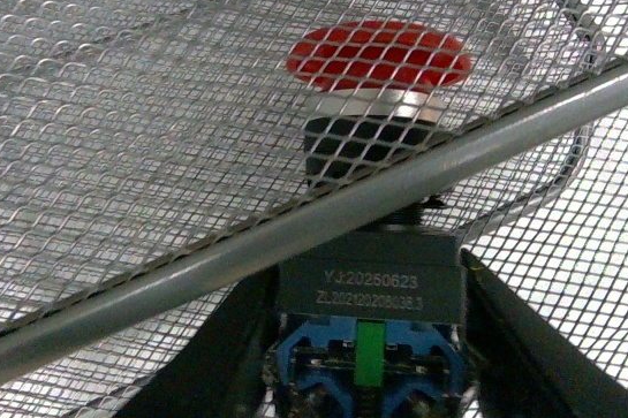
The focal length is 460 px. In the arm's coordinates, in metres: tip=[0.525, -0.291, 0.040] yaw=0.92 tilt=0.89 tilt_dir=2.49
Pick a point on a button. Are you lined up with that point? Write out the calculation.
Button: pixel (378, 57)
Where the gripper would land, going straight down: (360, 246)
Offset right in the image ≈ 0.001 m
Offset up in the image ≈ 0.031 m
Image right, in the arm's axes = (cos(yaw), sin(yaw)) = (cos(0.92), sin(0.92)) = (0.606, 0.796)
Image up, in the arm's axes = (-sin(yaw), cos(yaw)) = (-0.796, 0.606)
Move = offset right × image right + offset up × image up = 0.001 × (0.606, 0.796) + 0.031 × (-0.796, 0.606) = (-0.024, 0.020) m
New position = tip + move = (0.525, -0.291) + (-0.024, 0.020) = (0.501, -0.271) m
Distance to move = √((-0.024)² + 0.020²) = 0.031 m
Lined up (within 0.02 m)? 0.031 ≥ 0.02, so no
